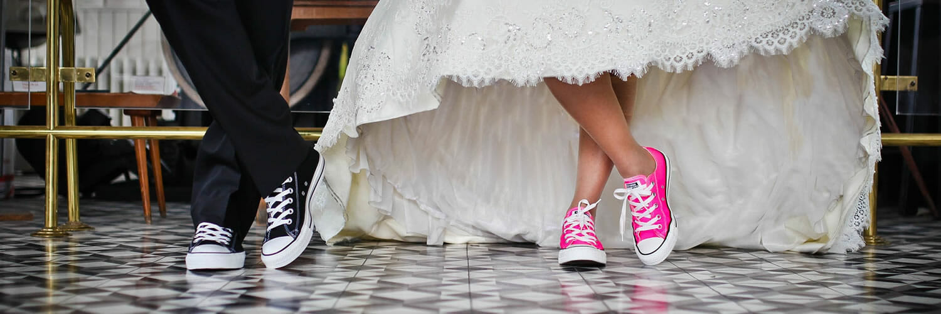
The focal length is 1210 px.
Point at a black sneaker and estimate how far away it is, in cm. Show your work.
Location: (291, 214)
Edges: (273, 268), (313, 150)
Size in pixels = sqrt((313 - 273)^2 + (268 - 150)^2) = 125 px
Physical size ≈ 25.7 cm
Depth = focal length * physical size / size in pixels = 1210 * 25.7 / 125 = 248.8 cm
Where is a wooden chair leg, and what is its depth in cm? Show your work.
Location: (142, 168)
Edges: (137, 115), (148, 223)
Size in pixels = sqrt((148 - 137)^2 + (223 - 115)^2) = 109 px
Physical size ≈ 34.0 cm
Depth = focal length * physical size / size in pixels = 1210 * 34.0 / 109 = 377.4 cm
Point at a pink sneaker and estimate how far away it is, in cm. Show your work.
Location: (649, 211)
Edges: (647, 147), (652, 264)
Size in pixels = sqrt((652 - 647)^2 + (264 - 147)^2) = 117 px
Physical size ≈ 24.5 cm
Depth = focal length * physical size / size in pixels = 1210 * 24.5 / 117 = 253.4 cm
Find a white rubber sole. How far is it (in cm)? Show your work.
Location: (669, 233)
Edges: (656, 264), (669, 159)
Size in pixels = sqrt((669 - 656)^2 + (264 - 159)^2) = 106 px
Physical size ≈ 22.0 cm
Depth = focal length * physical size / size in pixels = 1210 * 22.0 / 106 = 251.1 cm
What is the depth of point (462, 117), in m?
2.929
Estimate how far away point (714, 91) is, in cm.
278.4
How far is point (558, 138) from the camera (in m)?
2.938
